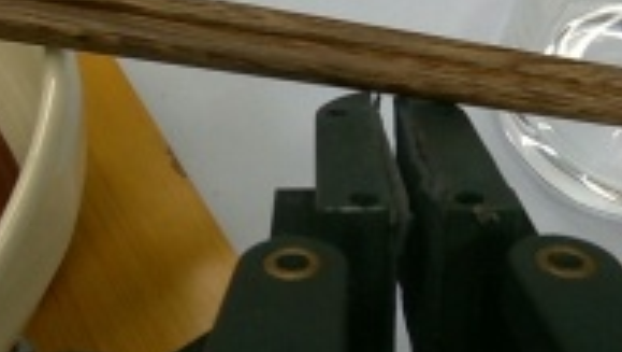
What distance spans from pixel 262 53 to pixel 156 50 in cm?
1.4

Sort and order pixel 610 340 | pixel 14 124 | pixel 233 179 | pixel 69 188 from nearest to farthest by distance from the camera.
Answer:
pixel 610 340 → pixel 69 188 → pixel 14 124 → pixel 233 179

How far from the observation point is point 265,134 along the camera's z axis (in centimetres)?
17.4

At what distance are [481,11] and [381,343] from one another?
129mm

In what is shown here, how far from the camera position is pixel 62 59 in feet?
0.291

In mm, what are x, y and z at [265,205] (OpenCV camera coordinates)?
(-11, 6, 168)

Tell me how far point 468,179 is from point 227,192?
0.095m

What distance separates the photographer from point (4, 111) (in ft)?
0.487

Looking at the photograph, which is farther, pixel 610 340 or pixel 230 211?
pixel 230 211

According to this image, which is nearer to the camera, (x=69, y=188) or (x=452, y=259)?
(x=452, y=259)

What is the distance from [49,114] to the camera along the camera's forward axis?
10.0 cm

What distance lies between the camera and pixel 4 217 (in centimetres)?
9.6

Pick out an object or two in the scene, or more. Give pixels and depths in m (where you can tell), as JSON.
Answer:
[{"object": "chopsticks", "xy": [194, 30], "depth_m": 0.090}, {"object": "small bowl", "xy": [24, 59]}]

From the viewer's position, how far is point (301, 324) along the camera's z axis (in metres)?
0.063

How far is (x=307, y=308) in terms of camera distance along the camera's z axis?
0.065 meters

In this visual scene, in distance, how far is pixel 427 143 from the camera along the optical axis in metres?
0.090

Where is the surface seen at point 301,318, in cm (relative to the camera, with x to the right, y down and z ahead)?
(-0.1, 1.2, 6.4)
